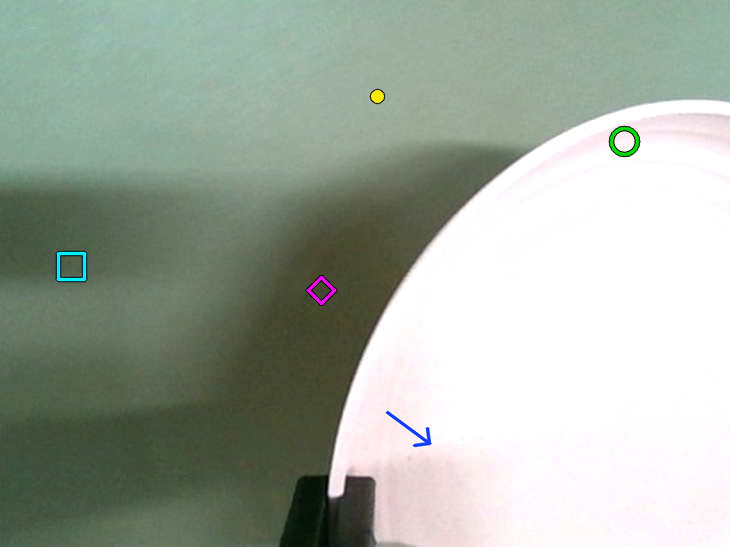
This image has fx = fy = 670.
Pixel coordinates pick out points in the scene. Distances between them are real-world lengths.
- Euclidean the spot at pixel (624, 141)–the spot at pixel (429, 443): 8.3 cm
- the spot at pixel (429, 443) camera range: 16.0 cm
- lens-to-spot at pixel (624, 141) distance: 14.6 cm
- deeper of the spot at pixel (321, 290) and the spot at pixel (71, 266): the spot at pixel (321, 290)
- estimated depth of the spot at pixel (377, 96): 23.0 cm
